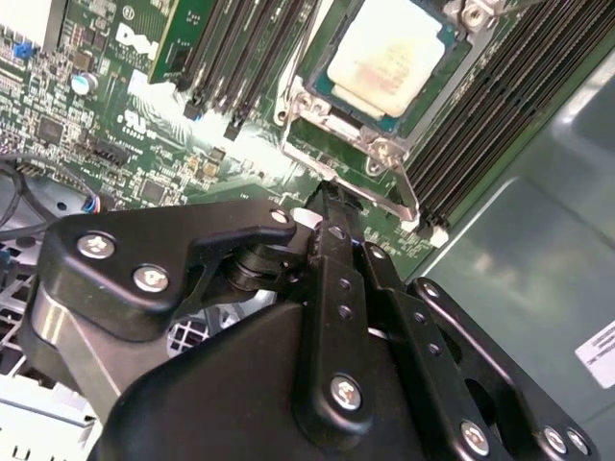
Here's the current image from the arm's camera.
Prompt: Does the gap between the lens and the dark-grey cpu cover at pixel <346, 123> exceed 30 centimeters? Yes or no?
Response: No

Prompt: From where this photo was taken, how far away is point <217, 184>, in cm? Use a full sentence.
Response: Point <217, 184> has a depth from the camera of 21.3 centimeters.

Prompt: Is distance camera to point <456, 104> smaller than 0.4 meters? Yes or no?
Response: Yes

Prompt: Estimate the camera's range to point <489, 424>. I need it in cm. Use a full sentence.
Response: Along the camera's viewing axis, point <489, 424> is 9.0 centimeters out.

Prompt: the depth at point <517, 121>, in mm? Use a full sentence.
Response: The range from the camera to point <517, 121> is 192 millimeters.

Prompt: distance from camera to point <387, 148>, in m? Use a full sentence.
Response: Point <387, 148> has a depth from the camera of 0.196 meters.

